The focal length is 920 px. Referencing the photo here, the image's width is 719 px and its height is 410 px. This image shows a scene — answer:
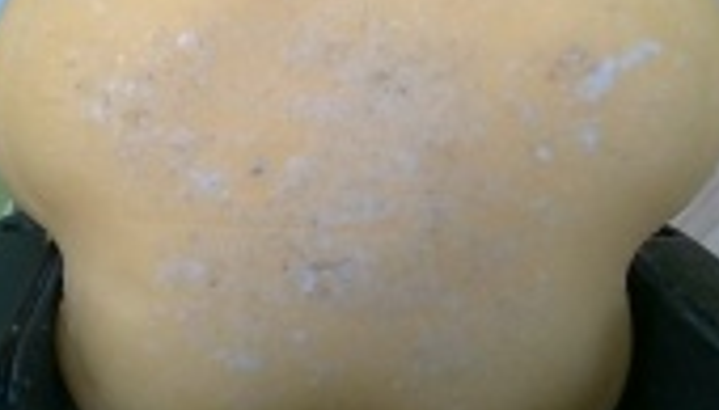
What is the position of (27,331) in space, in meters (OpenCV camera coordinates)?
(-0.027, 0.010, 0.071)

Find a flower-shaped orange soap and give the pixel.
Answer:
(357,133)

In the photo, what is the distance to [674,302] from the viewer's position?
0.08m

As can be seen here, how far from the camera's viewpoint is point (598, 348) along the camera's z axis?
0.08 meters

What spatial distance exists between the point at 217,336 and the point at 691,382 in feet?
0.13

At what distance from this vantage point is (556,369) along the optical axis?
0.07m

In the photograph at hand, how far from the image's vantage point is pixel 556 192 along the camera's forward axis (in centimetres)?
7.1

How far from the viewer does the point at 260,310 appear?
0.228 feet

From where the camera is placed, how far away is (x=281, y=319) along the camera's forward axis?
0.07m

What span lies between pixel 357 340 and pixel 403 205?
1.1 cm

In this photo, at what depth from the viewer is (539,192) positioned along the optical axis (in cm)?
7.1

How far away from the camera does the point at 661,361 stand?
8.1 centimetres

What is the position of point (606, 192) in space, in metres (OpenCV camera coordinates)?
(0.018, -0.001, 0.072)

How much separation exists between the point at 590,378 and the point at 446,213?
0.064 ft
